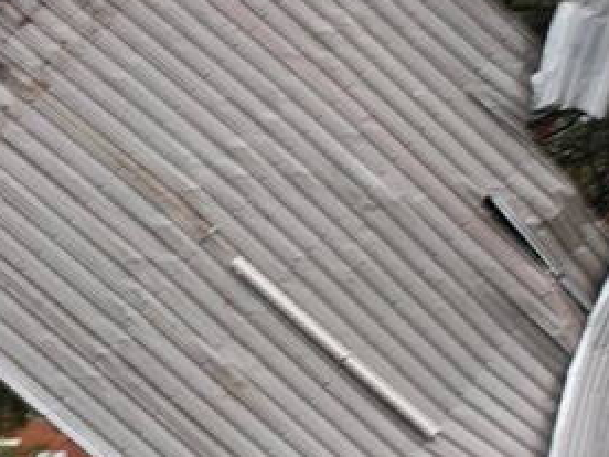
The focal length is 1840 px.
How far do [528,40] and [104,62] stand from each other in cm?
296

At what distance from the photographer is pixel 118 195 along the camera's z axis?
38.1 feet

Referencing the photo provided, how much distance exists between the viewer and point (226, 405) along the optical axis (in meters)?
11.3

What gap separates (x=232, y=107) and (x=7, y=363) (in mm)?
2231

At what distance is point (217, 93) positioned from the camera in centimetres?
1197

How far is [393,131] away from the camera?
12.2 m

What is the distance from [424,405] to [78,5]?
342 centimetres

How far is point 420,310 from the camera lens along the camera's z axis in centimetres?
1185

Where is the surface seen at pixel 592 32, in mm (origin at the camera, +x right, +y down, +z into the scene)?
(1936, -1320, 12512)

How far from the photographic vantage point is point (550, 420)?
1176 cm

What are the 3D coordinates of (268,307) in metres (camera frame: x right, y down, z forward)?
(-0.23, 0.50, 11.54)

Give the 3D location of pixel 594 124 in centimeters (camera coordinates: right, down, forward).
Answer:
(231, -82, 1478)

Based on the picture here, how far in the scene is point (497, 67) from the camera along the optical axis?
12.6 meters

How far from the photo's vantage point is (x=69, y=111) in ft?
38.6

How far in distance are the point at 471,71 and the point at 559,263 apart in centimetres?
144

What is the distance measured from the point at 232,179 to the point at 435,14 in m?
1.95

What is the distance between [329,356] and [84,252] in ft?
5.47

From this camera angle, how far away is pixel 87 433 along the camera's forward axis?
11.1 meters
